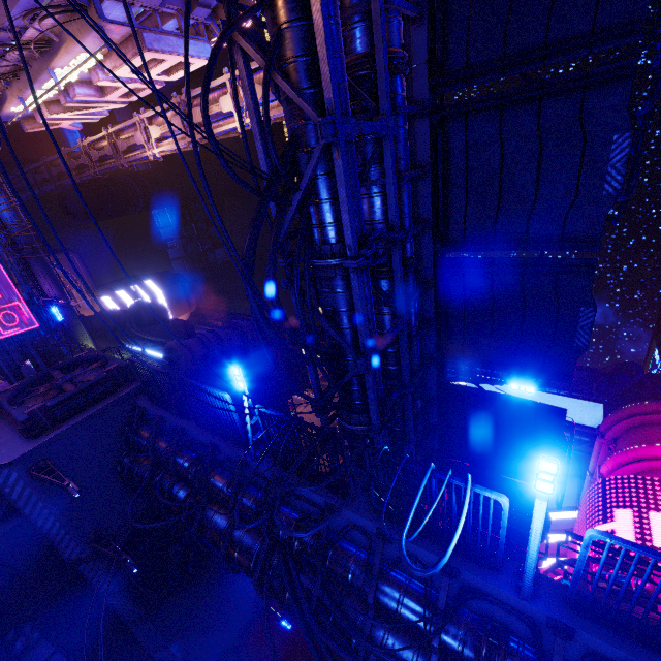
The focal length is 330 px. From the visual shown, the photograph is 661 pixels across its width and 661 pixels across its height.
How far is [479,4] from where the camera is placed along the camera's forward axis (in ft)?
25.6

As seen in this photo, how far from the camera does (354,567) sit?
820cm

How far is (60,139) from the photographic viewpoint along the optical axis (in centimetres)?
5409

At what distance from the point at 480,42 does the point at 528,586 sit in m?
12.0

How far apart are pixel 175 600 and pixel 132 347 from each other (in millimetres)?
19254

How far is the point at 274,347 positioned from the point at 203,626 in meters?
18.6

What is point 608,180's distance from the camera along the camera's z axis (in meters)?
7.96

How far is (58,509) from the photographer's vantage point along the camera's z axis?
13.0 metres

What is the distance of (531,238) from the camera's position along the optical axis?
372 inches

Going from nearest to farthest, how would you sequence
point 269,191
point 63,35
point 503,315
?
point 269,191, point 503,315, point 63,35

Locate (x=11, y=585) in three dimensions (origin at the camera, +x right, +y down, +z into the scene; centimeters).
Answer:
(-1345, 1075, 1395)

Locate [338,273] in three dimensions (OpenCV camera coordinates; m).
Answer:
(0.18, -1.33, 7.68)

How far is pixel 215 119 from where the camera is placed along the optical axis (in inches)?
821

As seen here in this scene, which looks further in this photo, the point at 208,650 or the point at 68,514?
the point at 208,650

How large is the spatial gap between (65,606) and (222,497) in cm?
1298

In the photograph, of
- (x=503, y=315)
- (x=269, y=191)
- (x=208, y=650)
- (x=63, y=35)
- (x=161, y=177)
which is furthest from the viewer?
(x=161, y=177)

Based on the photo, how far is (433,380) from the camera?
13.0m

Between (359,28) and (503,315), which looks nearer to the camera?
(359,28)

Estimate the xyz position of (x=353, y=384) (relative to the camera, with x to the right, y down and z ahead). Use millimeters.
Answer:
(647, 1510, 9203)

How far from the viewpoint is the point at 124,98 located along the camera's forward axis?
18.4 meters

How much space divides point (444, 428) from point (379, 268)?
808 centimetres

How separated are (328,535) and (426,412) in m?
5.92

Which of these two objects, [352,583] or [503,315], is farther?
[503,315]
